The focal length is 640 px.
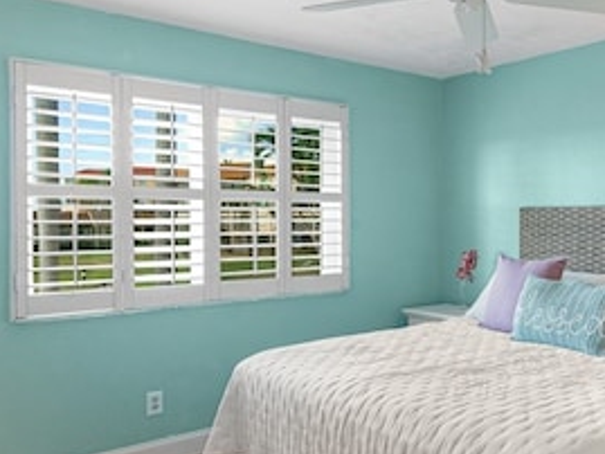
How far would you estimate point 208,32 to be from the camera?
4.02m

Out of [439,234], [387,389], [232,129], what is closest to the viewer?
[387,389]

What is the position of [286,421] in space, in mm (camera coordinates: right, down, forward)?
(-38, 765, 2609)

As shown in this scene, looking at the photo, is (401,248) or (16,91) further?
(401,248)

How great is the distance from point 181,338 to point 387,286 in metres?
1.51

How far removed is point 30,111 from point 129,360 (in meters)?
1.39

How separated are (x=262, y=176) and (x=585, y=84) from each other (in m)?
2.15

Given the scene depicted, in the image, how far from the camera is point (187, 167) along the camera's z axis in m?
3.98

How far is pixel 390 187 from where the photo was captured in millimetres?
4730

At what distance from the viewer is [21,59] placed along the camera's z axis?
357 centimetres

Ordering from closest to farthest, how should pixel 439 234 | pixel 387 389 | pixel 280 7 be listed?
pixel 387 389 → pixel 280 7 → pixel 439 234

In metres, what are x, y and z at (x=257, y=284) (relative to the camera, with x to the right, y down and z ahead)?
(-0.24, 0.36, 4.22)

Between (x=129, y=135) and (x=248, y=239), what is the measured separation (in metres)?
0.90

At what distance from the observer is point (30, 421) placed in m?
3.62

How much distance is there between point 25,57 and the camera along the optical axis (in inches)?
142

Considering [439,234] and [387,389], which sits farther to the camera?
[439,234]

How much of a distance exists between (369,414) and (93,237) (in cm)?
210

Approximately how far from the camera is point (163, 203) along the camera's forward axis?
12.8 ft

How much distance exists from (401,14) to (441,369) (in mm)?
1939

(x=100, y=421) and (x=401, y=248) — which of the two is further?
(x=401, y=248)

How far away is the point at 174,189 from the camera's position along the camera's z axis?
392 centimetres

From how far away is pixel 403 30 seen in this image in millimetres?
3687

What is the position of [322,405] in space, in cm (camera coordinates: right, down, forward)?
(9, 66, 242)
